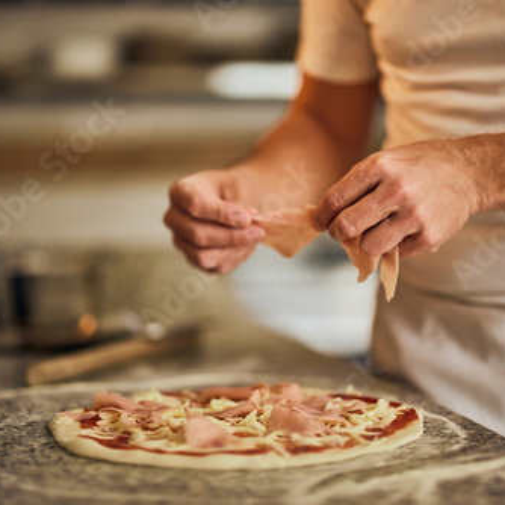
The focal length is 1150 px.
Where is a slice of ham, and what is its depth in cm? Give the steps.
Pixel: (304, 233)
Opposite edges: (256, 216), (398, 275)
Span in the image = √((398 − 256)² + (275 − 216)²) = 154 px
Real span ≈ 13.8 cm
Distance = focal length × real span ÷ span in the image = 1150 × 13.8 ÷ 154 = 103.1 cm
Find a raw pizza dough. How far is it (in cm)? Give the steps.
Pixel: (235, 428)
Opposite edges: (50, 428), (422, 425)
Span in the image = √((422 − 50)² + (428 − 425)²) = 372 px
Real span ≈ 28.9 cm
Distance = focal length × real span ÷ span in the image = 1150 × 28.9 ÷ 372 = 89.3 cm
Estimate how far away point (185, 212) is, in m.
1.075
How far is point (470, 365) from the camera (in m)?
1.094
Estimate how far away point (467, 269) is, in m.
1.086
